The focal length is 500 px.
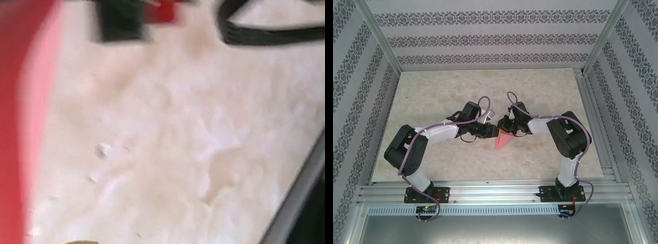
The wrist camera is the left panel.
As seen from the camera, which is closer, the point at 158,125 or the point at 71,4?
the point at 71,4

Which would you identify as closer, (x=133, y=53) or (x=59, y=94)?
(x=59, y=94)

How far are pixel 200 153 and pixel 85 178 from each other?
0.277 ft

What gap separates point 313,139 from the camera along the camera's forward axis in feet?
1.321

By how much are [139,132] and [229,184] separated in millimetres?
92

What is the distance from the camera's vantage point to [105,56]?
0.209 m

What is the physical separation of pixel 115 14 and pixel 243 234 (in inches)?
10.51

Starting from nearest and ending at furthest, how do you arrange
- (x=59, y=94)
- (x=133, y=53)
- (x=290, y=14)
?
(x=59, y=94) < (x=133, y=53) < (x=290, y=14)

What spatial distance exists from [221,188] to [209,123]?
4.3 cm

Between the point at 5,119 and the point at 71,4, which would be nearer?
the point at 5,119

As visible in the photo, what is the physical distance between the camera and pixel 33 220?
18.7cm

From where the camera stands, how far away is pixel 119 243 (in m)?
0.227

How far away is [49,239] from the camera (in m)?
0.195

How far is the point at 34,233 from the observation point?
189mm

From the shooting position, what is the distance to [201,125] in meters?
0.271

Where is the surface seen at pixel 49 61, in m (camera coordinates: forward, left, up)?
(0.185, 0.042, 0.023)

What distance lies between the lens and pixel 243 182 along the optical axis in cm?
31.5

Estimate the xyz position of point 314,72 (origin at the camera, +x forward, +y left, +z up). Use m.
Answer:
(0.395, -0.121, 0.040)

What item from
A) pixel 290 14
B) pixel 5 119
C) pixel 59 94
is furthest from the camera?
pixel 290 14

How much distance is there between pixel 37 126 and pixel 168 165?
0.086m

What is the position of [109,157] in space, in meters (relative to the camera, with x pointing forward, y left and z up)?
(0.216, 0.023, -0.015)

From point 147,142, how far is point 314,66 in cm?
21.0

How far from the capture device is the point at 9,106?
0.168 meters
